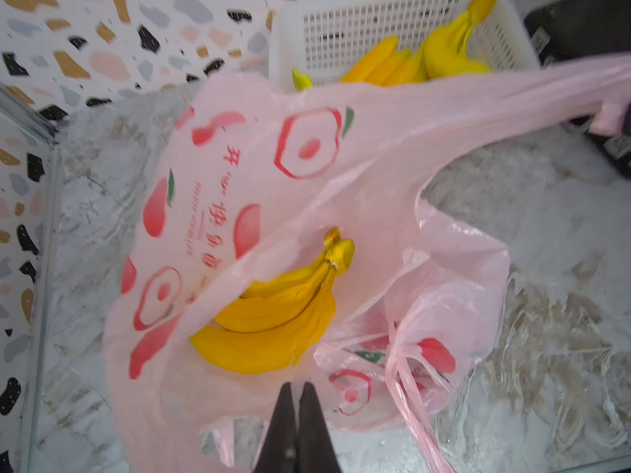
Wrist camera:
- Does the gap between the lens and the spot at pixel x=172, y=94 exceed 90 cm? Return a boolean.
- false
